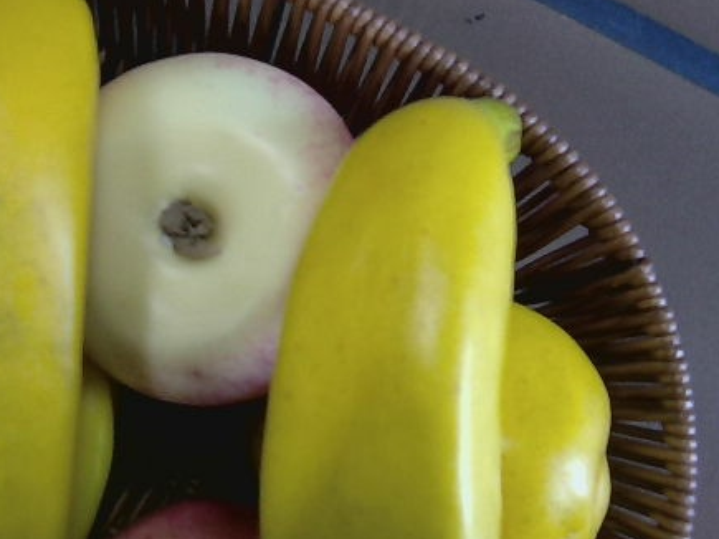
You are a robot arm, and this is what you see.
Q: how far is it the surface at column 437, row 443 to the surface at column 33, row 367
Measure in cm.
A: 6.4 cm
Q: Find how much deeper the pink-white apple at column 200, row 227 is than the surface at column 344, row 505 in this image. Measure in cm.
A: 3.5 cm
